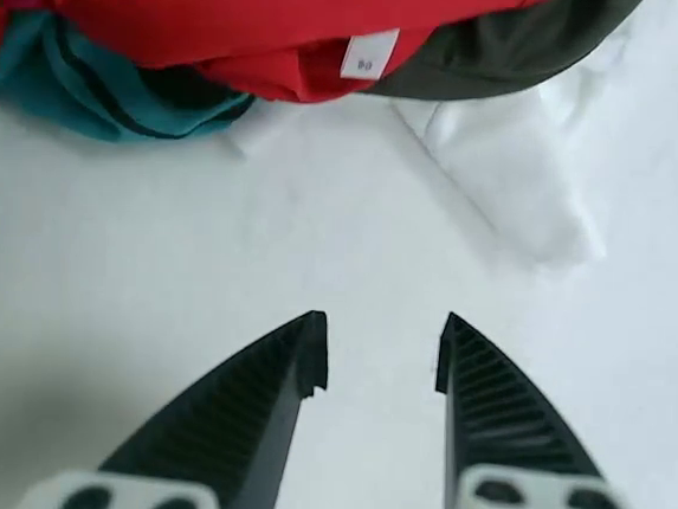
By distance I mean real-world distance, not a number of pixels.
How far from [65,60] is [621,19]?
0.19m

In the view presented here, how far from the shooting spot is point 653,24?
225mm

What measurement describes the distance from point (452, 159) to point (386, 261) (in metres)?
0.05

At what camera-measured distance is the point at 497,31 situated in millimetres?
175

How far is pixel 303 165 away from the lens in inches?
8.71

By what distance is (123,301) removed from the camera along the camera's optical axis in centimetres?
22.5

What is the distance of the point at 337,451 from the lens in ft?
0.77

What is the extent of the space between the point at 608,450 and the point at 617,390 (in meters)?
0.03

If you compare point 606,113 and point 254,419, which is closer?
point 254,419

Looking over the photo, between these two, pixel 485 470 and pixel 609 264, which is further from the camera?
pixel 609 264

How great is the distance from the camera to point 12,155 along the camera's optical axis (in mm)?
217

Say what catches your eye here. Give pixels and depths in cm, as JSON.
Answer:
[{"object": "white shirt", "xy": [504, 182], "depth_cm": 20.2}]

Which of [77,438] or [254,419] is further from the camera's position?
[77,438]

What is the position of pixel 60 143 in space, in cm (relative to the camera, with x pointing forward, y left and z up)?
(21.7, 11.1, 4.4)

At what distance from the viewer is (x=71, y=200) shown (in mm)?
220

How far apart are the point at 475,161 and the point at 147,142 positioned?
13.1 cm

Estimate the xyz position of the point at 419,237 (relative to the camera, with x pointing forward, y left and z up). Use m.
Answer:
(0.227, -0.034, 0.007)

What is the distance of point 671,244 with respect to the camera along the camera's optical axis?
0.23 m
